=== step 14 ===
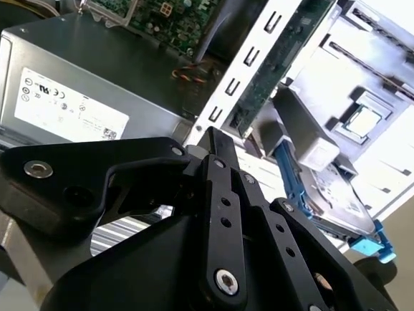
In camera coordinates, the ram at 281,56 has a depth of 0.285 m.
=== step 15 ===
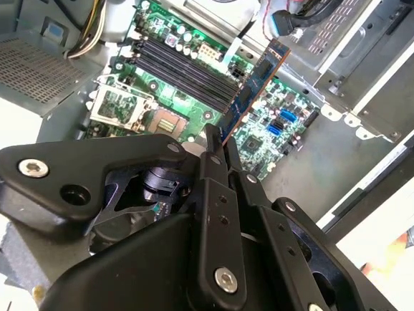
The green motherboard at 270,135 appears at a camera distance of 0.371 m.
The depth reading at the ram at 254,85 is 0.146 m.
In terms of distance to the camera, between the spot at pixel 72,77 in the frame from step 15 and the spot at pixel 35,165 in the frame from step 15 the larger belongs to the spot at pixel 72,77 in the frame from step 15.
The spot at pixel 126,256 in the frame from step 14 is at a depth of 0.065 m.
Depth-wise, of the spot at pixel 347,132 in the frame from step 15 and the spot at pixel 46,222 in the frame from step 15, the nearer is the spot at pixel 46,222 in the frame from step 15.
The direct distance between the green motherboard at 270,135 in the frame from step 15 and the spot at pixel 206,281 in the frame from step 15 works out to 0.326 m.
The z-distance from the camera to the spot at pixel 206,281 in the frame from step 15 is 0.061 m.
